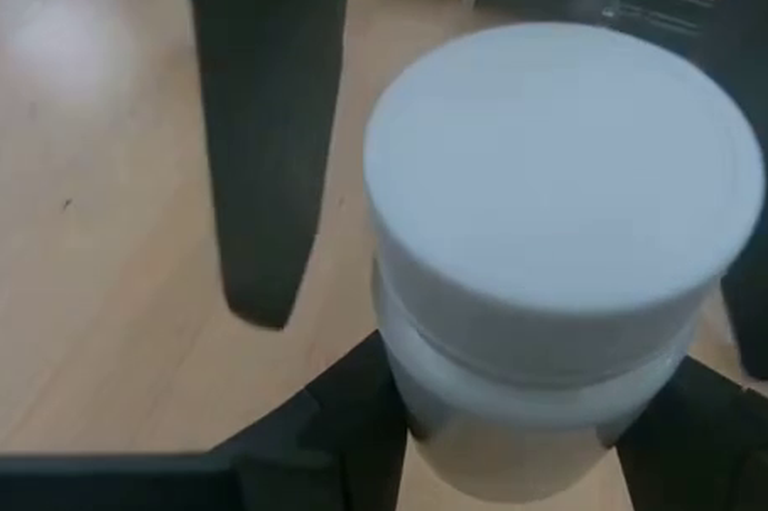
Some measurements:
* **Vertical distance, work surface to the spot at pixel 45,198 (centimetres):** 0.0
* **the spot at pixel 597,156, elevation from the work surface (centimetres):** 20.1
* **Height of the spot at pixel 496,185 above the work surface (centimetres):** 19.8
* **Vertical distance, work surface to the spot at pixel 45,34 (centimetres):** 0.0
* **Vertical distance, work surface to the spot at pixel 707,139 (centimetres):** 20.3
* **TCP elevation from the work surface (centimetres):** 13.7
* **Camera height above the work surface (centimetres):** 23.5
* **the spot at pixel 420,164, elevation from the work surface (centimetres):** 19.7
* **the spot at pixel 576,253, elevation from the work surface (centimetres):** 20.0
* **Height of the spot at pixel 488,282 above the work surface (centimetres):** 19.7
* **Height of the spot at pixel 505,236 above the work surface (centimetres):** 19.8
